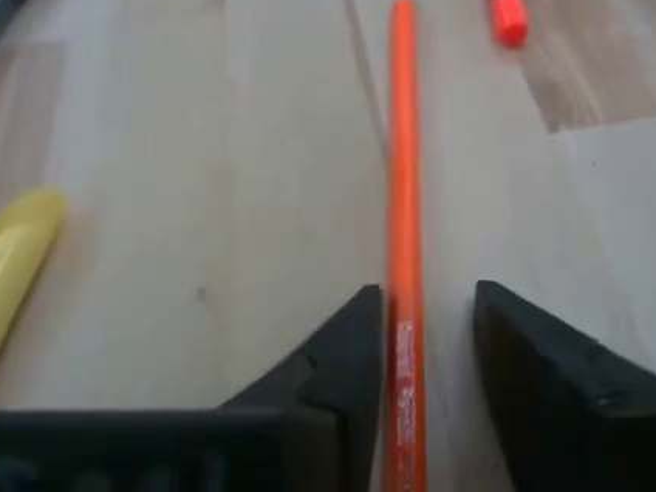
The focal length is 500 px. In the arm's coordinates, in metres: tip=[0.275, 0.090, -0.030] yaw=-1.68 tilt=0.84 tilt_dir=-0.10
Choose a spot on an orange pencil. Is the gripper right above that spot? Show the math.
Orange pencil: at (403, 167)
Going straight down, the gripper lands at: (428, 301)
Gap right in the picture ≈ -0.006 m
Gap up in the picture ≈ 0.027 m
Picture right, in the arm's axes = (cos(yaw), sin(yaw)) = (cos(-1.68), sin(-1.68)) = (-0.109, -0.994)
Picture up, in the arm's axes = (-sin(yaw), cos(yaw)) = (0.994, -0.109)
Move = gap right × picture right + gap up × picture up = -0.006 × (-0.109, -0.994) + 0.027 × (0.994, -0.109) = (0.027, 0.003) m
New position = tip + move = (0.275, 0.090) + (0.027, 0.003) = (0.302, 0.093) m
Length of the move = √(0.027² + 0.003²) = 0.027 m
Lined up (within 0.02 m)? 0.027 ≥ 0.02, so no
